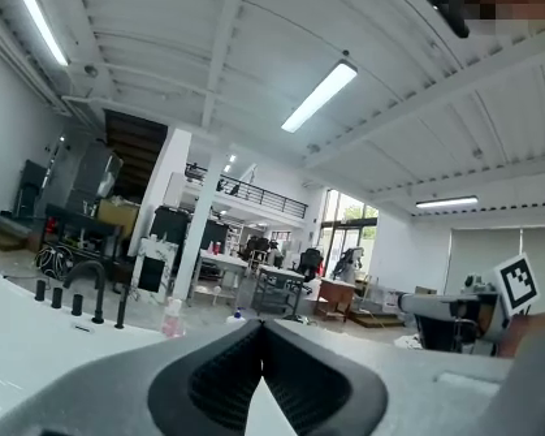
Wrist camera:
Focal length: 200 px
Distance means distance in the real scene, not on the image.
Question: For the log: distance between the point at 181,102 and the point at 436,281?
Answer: Around 6.52 m, point to point.

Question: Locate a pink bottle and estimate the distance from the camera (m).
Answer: 172,316, 0.74 m

